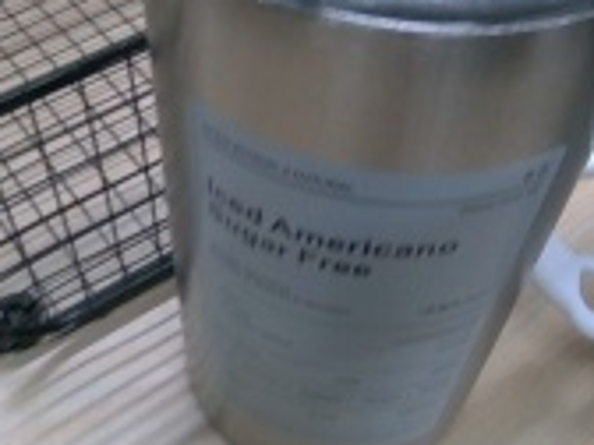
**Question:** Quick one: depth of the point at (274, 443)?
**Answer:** 20.5 centimeters

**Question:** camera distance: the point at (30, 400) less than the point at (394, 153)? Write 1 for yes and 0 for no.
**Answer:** 0

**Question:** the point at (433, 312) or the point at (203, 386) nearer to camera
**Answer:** the point at (433, 312)

